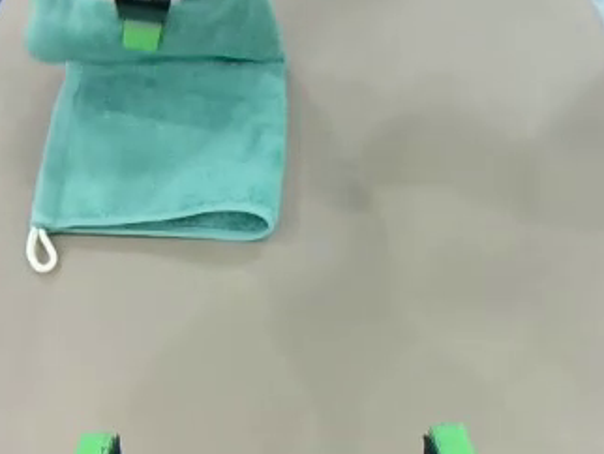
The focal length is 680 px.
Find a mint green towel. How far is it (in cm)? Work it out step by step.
Pixel: (166, 139)
Opposite edges: (53, 119), (283, 83)
Span in the image = √((283 - 53)² + (119 - 83)²) = 233 px
True span ≈ 17.9 cm
Distance from the camera = focal length × true span / span in the image = 680 × 17.9 / 233 = 52.2 cm
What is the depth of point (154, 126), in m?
0.489
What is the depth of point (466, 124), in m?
0.519
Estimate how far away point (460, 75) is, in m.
0.551
